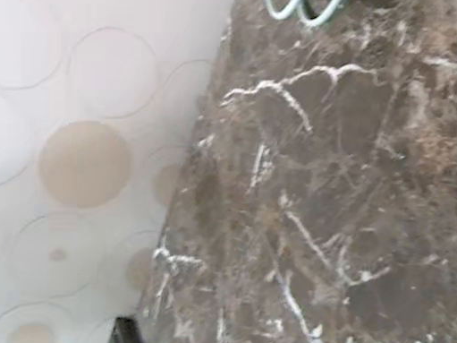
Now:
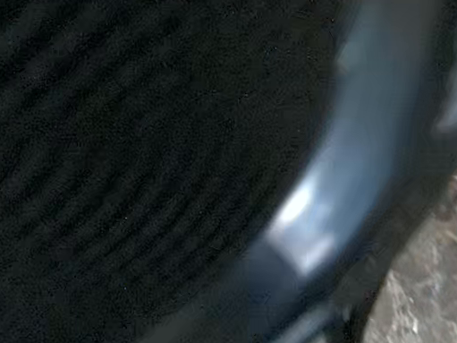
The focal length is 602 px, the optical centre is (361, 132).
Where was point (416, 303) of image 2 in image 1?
out of view
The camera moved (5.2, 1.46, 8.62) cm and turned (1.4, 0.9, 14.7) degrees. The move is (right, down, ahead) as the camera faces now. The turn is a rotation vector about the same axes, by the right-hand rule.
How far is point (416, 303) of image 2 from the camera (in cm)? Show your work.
Match in image 1: out of view, so can't triangulate
Depth ≈ 19.2 cm
